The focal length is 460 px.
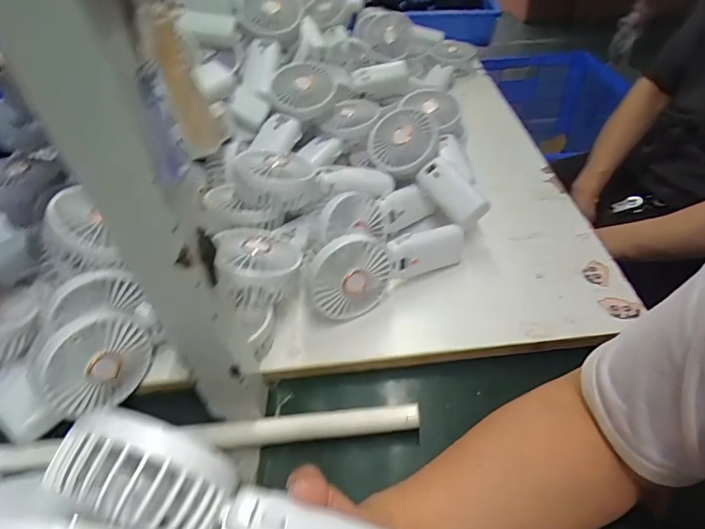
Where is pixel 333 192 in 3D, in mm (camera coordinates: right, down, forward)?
(-20, -80, 515)

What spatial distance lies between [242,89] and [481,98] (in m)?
0.401

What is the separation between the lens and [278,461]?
396 millimetres

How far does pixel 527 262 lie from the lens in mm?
517

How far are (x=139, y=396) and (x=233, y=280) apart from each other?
14.8 cm

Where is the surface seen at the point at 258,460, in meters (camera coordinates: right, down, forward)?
(-0.079, 0.167, 0.395)

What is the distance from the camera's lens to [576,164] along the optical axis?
1.003 metres

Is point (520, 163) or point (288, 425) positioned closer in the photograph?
point (288, 425)

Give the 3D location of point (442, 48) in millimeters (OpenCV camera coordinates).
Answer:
(184, -441, 929)

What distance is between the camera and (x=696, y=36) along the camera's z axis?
0.820m

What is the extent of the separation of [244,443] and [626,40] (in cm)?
168.0

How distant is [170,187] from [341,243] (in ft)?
0.666

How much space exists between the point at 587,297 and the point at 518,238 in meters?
0.108

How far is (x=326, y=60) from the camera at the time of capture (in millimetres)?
775

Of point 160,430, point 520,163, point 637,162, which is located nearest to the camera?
point 160,430

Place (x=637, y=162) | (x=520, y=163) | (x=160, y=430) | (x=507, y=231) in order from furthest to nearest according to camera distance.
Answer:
(x=637, y=162) → (x=520, y=163) → (x=507, y=231) → (x=160, y=430)

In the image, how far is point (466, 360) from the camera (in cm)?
44.7

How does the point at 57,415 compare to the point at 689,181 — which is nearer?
the point at 57,415

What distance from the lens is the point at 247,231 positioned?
47.5 cm

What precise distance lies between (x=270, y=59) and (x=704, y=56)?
767 millimetres

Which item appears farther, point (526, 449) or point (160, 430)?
point (526, 449)

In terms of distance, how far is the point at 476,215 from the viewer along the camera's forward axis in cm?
51.4

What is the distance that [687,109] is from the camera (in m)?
0.751
